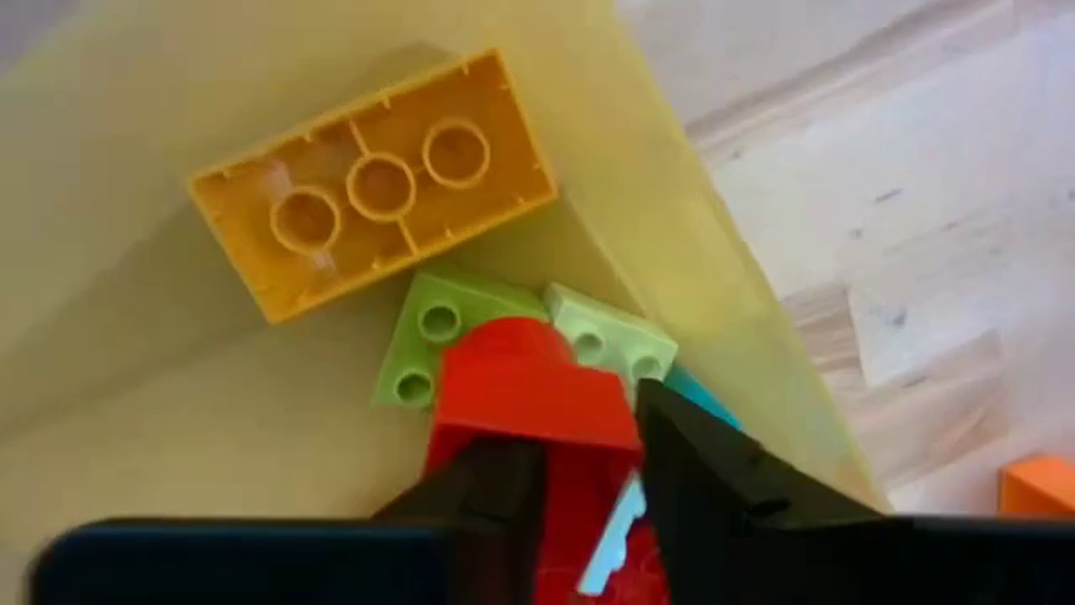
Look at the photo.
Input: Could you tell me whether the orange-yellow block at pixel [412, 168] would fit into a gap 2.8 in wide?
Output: yes
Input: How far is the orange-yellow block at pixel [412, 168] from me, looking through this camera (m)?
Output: ~0.109 m
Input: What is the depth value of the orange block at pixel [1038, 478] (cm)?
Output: ~18.7 cm
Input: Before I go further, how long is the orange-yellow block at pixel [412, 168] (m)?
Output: ~0.063 m
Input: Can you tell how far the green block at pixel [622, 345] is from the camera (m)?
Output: ~0.132 m
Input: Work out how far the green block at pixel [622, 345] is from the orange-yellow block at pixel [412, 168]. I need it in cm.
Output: ~6.3 cm
